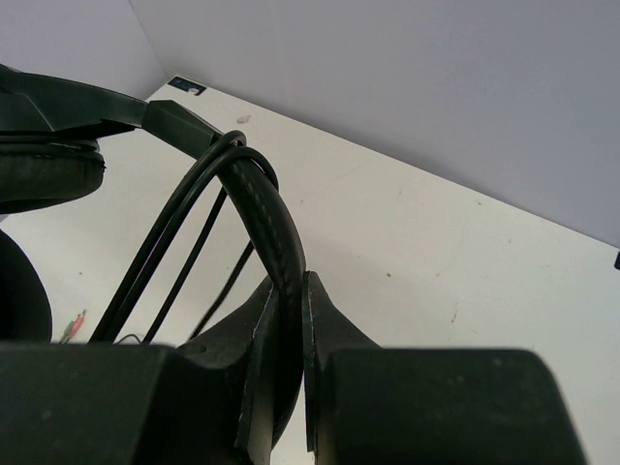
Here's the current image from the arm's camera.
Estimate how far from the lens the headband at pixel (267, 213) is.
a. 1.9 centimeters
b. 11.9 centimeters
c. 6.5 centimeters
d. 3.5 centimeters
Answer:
b.
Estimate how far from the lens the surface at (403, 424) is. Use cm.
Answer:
3.1 centimeters
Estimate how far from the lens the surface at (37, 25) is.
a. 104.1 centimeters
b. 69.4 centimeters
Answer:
b.
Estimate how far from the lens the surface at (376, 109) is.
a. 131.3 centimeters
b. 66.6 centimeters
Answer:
b.
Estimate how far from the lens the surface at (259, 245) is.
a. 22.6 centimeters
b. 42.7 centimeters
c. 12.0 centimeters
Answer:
c.
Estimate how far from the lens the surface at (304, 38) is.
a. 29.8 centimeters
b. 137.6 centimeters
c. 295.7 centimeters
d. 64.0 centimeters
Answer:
d.
